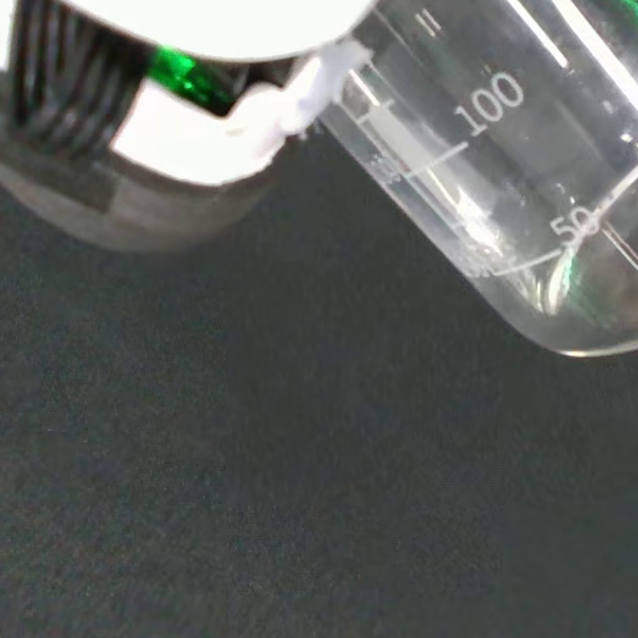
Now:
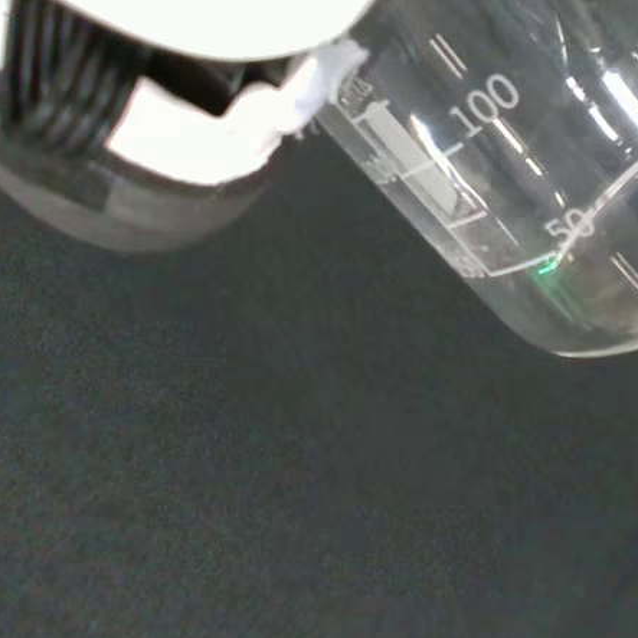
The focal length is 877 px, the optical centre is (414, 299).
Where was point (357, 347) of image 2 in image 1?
[404, 395]
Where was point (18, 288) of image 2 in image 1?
[58, 340]
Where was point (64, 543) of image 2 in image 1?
[103, 606]
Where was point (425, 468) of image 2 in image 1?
[480, 525]
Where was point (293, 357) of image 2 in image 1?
[336, 407]
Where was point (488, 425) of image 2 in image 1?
[547, 477]
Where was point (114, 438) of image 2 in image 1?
[154, 494]
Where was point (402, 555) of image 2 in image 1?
[459, 620]
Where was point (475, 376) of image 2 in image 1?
[530, 425]
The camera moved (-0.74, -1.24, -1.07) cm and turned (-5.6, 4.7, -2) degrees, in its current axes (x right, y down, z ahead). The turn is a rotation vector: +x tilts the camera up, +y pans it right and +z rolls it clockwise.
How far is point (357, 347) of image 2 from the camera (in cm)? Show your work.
Match in image 1: (404, 395)
Lens distortion: small
With the camera's turn undone = (404, 395) rotated by (5.6, -4.7, 2) degrees = (330, 307)
Parallax in y = 307 - 347 = -40 px
Pixels from centre = 307 - 299 = 8 px
Depth = (focal length × move down - pixels from centre × move ahead) / parallax = (877 × (-1.24) - 8 × (-1.07)) / (-40) = (-1087.48 - (-8.56)) / (-40) = -1078.92 / (-40) = 27.0 cm
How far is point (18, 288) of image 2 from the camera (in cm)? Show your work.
Match in image 1: (58, 340)
Lens distortion: small
With the camera's turn undone = (58, 340) rotated by (5.6, -4.7, 2) degrees = (-29, 240)
Parallax in y = 240 - 288 = -48 px
Pixels from centre = 240 - 299 = -59 px
Depth = (focal length × move down - pixels from centre × move ahead) / parallax = (877 × (-1.24) - (-59) × (-1.07)) / (-48) = (-1087.48 - 63.13) / (-48) = -1150.61 / (-48) = 24.0 cm
